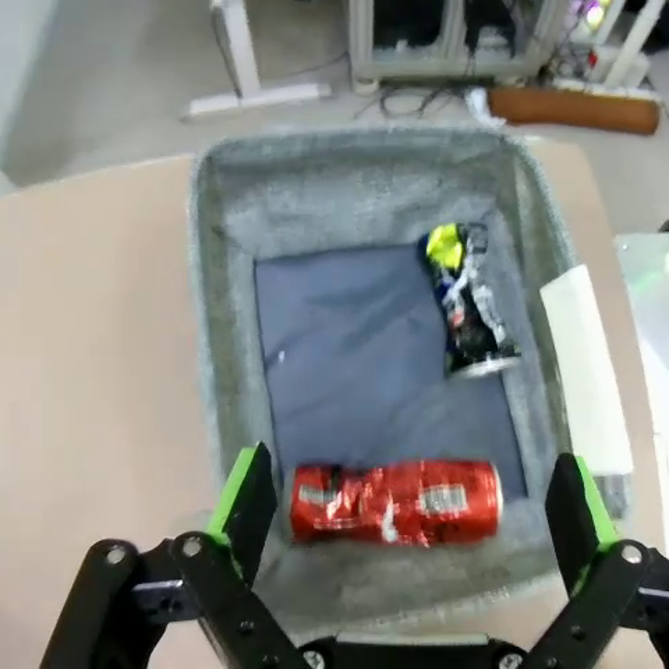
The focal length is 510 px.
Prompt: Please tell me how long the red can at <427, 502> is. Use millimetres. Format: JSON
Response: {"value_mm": 123}

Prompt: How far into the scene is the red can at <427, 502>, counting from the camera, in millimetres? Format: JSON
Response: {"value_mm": 280}

